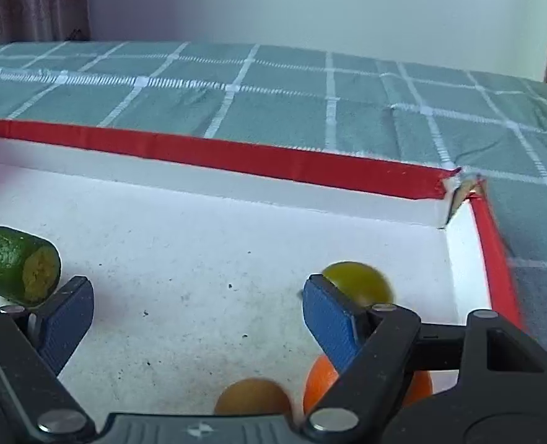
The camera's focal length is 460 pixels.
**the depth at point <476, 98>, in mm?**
Approx. 449mm.

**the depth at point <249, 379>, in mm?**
Approx. 168mm.

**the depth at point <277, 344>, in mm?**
Approx. 186mm.

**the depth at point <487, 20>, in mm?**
Approx. 846mm.

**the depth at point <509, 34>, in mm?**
Approx. 840mm.

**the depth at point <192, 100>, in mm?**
Approx. 393mm.

